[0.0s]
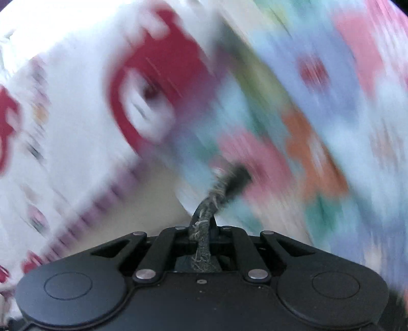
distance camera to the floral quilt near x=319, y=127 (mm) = 214
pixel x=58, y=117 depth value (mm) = 272
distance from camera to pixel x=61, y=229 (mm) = 369
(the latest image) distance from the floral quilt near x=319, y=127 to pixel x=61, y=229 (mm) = 558
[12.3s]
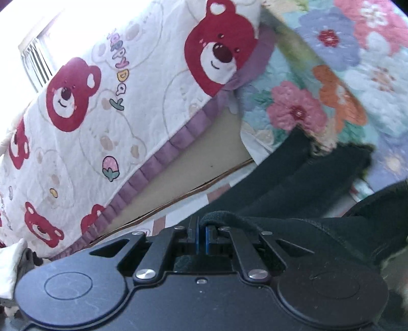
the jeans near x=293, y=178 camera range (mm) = 338
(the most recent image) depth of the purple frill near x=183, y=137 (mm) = 445
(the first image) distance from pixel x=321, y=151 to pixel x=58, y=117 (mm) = 461
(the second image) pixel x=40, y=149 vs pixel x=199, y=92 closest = pixel x=199, y=92
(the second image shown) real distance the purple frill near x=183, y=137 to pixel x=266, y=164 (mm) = 200
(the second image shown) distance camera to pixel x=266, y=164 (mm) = 420
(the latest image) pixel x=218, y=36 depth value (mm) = 325
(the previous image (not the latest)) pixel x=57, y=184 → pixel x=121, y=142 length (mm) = 175
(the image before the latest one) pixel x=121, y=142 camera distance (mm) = 305
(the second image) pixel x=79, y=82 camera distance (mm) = 398
